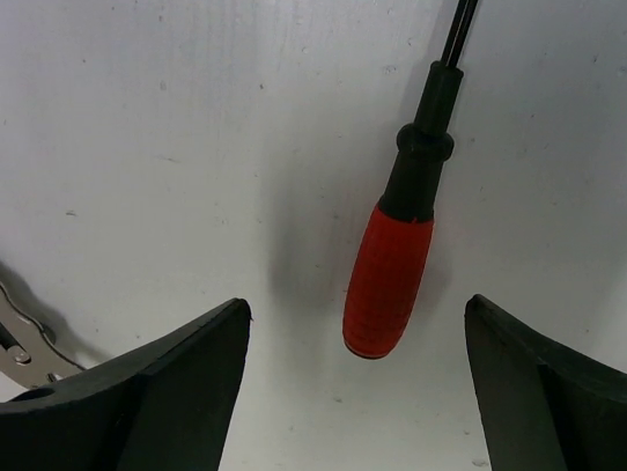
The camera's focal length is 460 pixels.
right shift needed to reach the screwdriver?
yes

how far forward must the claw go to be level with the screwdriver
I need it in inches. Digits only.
0.3

